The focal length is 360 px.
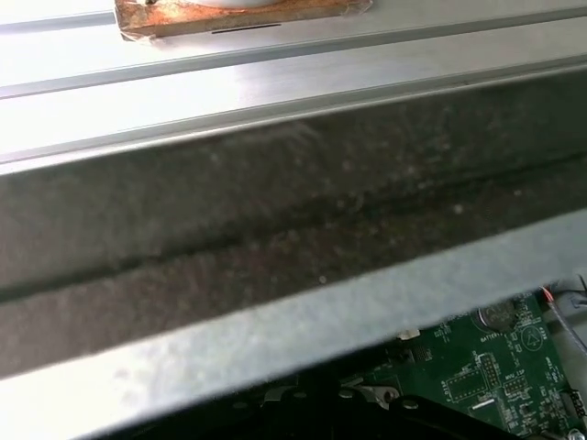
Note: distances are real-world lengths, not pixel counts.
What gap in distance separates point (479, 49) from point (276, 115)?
0.153 m

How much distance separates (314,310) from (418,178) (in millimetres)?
13

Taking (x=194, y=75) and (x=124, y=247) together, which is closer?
(x=124, y=247)

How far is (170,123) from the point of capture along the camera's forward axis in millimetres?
207

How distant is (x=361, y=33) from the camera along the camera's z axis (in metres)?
0.238

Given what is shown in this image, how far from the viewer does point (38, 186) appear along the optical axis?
24 mm

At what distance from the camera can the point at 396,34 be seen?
0.794 ft

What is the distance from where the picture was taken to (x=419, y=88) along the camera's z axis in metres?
0.236

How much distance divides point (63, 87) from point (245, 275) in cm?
23.0

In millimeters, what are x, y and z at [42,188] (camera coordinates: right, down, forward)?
(-17, -2, 24)

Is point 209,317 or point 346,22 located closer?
point 209,317

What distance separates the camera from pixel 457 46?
24.7cm

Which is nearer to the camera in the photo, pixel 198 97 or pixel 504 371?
pixel 504 371

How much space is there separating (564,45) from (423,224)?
326mm

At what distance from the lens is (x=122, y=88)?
20.7 cm

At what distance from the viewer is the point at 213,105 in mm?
213

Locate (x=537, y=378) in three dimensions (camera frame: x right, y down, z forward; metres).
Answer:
(0.125, 0.079, 0.184)

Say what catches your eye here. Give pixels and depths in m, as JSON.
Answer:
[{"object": "case wall", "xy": [275, 229], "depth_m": 0.027}]
